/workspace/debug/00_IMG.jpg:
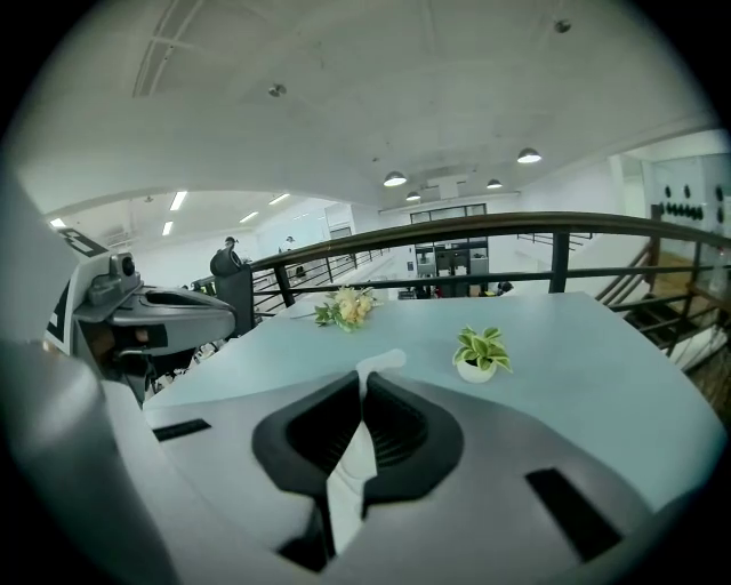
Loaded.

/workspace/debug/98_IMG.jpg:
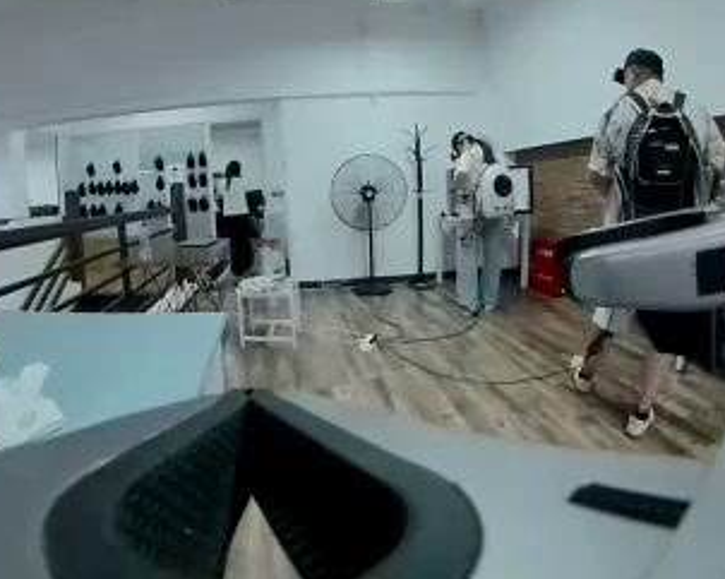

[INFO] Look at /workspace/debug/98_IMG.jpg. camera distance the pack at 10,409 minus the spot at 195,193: -4.66 meters
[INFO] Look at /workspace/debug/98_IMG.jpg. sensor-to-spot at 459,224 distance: 3.32 meters
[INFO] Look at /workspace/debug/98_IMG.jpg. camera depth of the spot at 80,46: 2.51 meters
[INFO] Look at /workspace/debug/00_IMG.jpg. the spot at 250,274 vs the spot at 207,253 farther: The spot at 207,253
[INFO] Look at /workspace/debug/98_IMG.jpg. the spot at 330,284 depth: 4.00 meters
